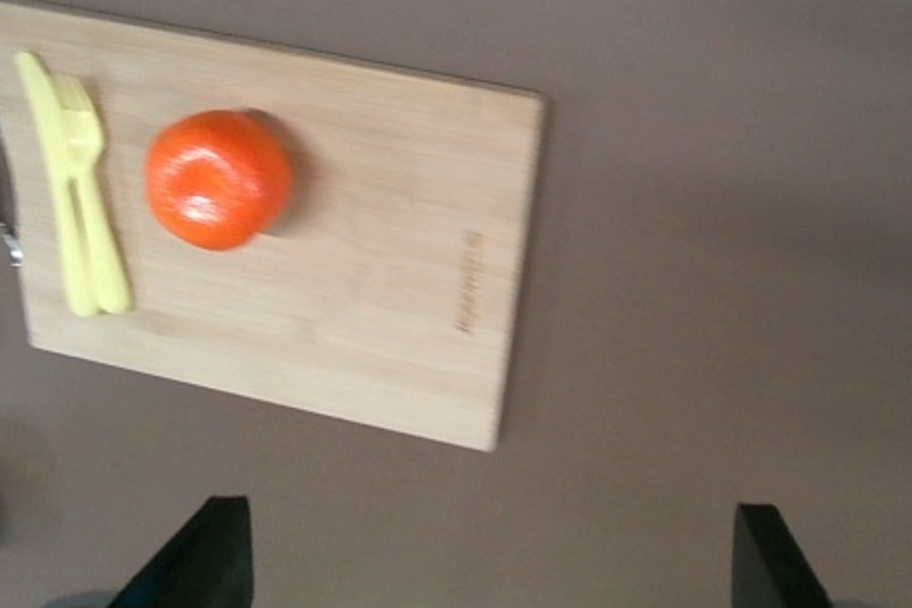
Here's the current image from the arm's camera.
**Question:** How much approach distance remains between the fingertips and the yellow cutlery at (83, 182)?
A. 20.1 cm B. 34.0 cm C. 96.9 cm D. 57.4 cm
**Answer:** B

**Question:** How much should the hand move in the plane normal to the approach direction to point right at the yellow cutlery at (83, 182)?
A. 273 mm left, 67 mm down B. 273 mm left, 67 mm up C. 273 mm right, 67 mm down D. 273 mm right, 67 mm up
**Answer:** B

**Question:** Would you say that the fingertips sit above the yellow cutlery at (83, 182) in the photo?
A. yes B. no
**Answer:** B

